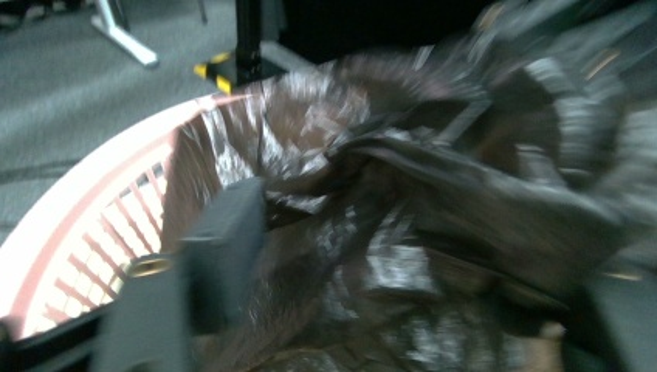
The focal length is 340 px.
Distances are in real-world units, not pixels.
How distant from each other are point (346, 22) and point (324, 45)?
8.03 inches

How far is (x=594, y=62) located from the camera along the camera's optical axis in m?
0.076

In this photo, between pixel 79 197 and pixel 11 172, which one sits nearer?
pixel 79 197

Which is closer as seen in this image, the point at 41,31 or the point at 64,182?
the point at 64,182

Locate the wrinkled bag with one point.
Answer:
[433,216]

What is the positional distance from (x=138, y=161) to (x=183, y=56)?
181.7 centimetres

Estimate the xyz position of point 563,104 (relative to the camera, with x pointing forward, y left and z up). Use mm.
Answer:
(73, -51, 18)

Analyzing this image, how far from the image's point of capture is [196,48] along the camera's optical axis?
1.814 metres

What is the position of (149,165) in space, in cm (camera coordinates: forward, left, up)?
(19.5, 10.4, 1.2)

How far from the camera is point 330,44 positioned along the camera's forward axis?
1.525 meters

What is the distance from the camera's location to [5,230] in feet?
3.413

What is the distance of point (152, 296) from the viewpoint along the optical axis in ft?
0.190

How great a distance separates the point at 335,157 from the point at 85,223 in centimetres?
14.1

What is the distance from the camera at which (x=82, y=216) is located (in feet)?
0.532

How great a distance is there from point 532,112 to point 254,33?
1.635m

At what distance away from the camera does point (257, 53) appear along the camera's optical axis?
63.80 inches

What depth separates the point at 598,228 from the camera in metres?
0.061

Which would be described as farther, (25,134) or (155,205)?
(25,134)
